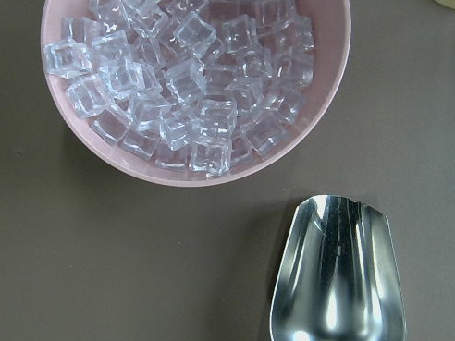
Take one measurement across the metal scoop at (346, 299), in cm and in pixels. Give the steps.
Physical size ≈ 9.5 cm
Edges: (273, 299), (401, 299)
Size in pixels = 401 − 273 = 128 px
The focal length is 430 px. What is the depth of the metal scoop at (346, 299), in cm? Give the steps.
Distance from the camera = focal length × physical size ÷ size in pixels = 430 × 9.5 ÷ 128 = 31.9 cm
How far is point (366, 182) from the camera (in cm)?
35.3
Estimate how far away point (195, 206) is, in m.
0.37
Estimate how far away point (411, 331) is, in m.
0.35
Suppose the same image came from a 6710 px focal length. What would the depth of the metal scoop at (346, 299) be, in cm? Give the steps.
Distance from the camera = focal length × physical size ÷ size in pixels = 6710 × 9.5 ÷ 128 = 498.0 cm
